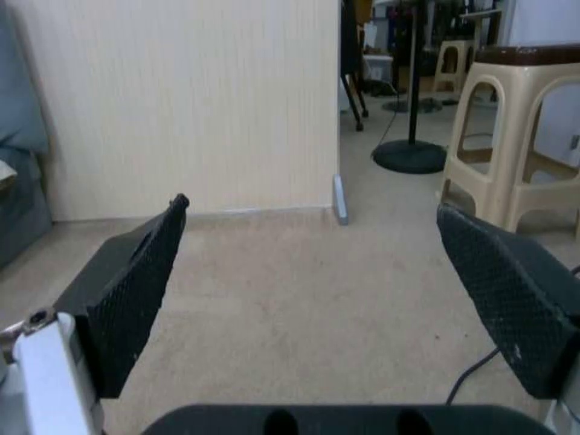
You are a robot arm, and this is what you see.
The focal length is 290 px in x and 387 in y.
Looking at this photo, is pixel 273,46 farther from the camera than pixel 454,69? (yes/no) no
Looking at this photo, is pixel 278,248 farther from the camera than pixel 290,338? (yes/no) yes
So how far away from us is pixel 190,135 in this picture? Pixel 190,135 has a depth from the camera of 1116 mm.
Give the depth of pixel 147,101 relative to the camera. Pixel 147,101 has a depth from the camera of 1077 mm.
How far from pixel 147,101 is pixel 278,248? The distance separating pixel 278,248 and pixel 147,101 is roughly 634 mm.
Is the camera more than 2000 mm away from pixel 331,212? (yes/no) no
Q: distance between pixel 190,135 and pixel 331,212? distance from pixel 190,135 to pixel 331,212 is roughly 592 mm
